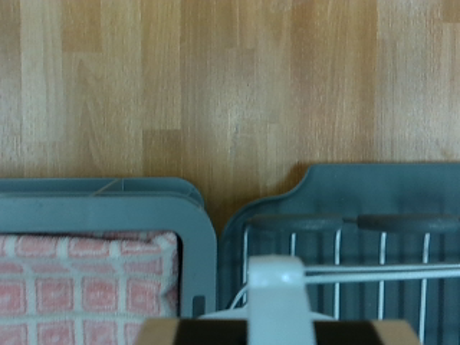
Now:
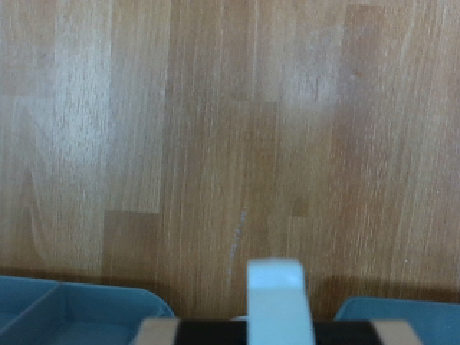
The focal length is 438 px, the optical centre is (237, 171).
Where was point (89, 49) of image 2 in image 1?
[125, 18]
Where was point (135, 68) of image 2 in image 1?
[158, 29]
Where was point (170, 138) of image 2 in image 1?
[185, 76]
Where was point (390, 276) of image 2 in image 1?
[333, 158]
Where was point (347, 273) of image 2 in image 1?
[306, 159]
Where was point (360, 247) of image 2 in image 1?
[313, 140]
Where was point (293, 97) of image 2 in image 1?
[264, 44]
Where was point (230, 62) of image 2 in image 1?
[221, 23]
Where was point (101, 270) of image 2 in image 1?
[143, 173]
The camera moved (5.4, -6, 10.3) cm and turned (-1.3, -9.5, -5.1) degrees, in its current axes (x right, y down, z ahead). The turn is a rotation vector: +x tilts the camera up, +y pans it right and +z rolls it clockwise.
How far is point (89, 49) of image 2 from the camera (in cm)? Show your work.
In image 1: (125, 18)
Lens distortion: small
Without the rotation = (125, 18) rotated by (1.3, 9.5, 5.1) degrees = (213, 5)
Shift in x = 213 - 89 = 124 px
Pixels from centre = 213 - 237 = -24 px
Depth = (focal length · move right - pixels from centre · move ahead) / shift = (438 · 5.4 - (-24) · 10.3) / 124 = (2365.2 - (-247.2)) / 124 = 2612.4 / 124 = 21.1 cm
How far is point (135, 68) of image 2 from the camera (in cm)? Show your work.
In image 1: (158, 29)
Lens distortion: small
Without the rotation = (158, 29) rotated by (1.3, 9.5, 5.1) degrees = (244, 17)
Shift in x = 244 - 135 = 109 px
Pixels from centre = 244 - 237 = 7 px
Depth = (focal length · move right - pixels from centre · move ahead) / shift = (438 · 5.4 - 7 · 10.3) / 109 = (2365.2 - 72.1) / 109 = 2293.1 / 109 = 21.0 cm
